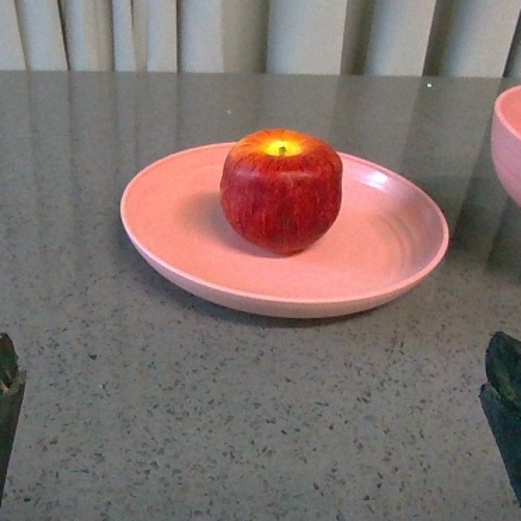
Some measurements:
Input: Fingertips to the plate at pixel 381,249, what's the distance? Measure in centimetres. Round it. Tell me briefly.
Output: 26 cm from the fingertips.
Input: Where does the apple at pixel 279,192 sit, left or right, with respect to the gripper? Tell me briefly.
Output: Should be right.
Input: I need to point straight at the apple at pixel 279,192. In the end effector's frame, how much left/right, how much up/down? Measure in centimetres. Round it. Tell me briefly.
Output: Move the gripper 4 cm right and 7 cm down.
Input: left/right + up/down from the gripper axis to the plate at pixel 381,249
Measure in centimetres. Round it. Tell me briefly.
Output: You'd move 11 cm right and 11 cm down.
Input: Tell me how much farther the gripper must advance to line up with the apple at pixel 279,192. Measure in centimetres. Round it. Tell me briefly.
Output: That'd be 19 cm.
